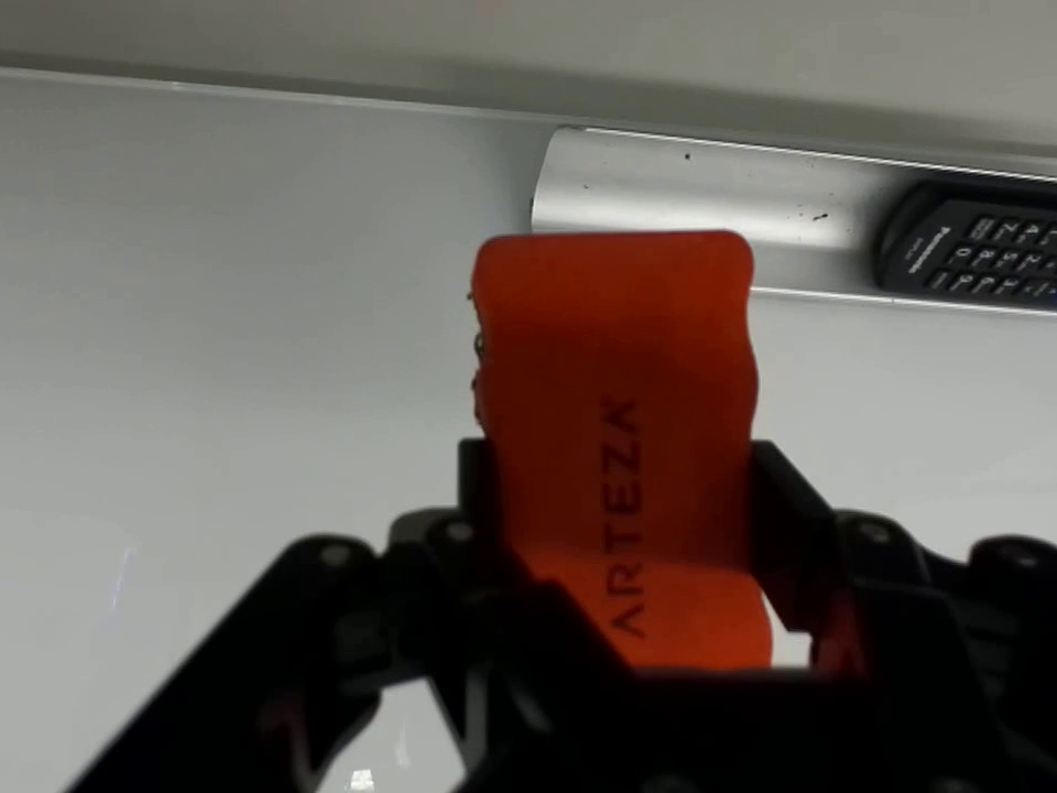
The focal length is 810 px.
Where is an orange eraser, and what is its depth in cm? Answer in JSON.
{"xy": [612, 330], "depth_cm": 15.6}
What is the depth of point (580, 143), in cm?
31.8
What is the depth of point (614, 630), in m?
0.15
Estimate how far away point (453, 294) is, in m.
0.35
